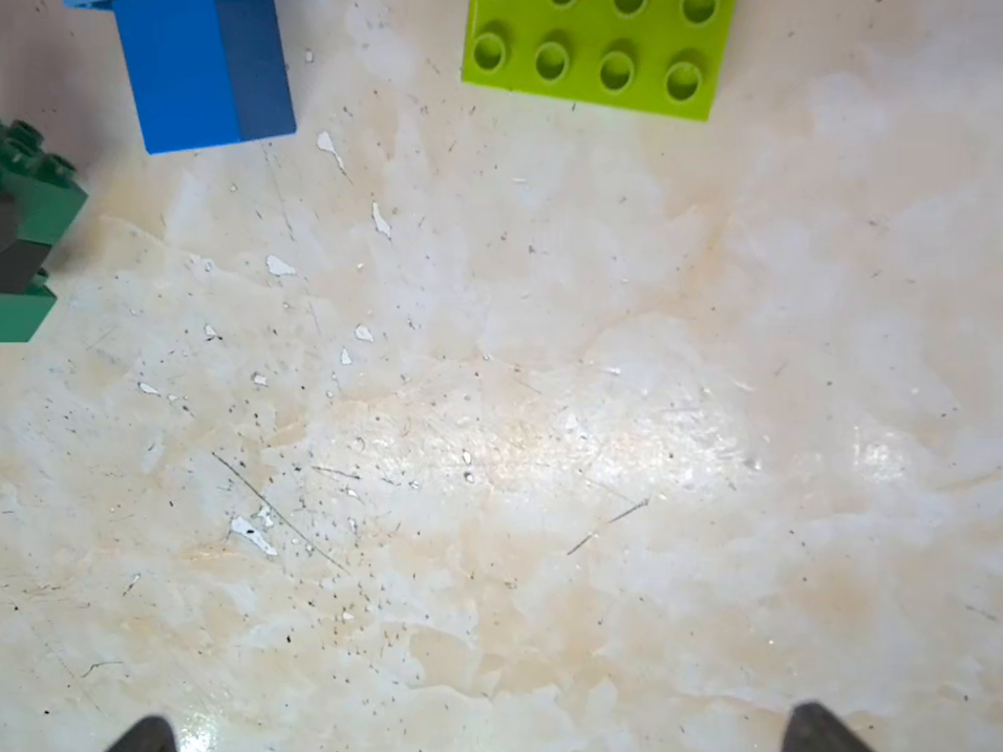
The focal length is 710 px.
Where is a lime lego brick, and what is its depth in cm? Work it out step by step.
Pixel: (580, 28)
Opposite edges: (468, 10), (724, 48)
Size in pixels = √((724 − 468)² + (48 − 10)²) = 259 px
Actual size ≈ 6.4 cm
Depth = focal length × actual size ÷ size in pixels = 710 × 6.4 ÷ 259 = 17.5 cm
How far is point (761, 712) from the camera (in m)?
0.242
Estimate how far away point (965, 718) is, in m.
0.222
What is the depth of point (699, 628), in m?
0.238
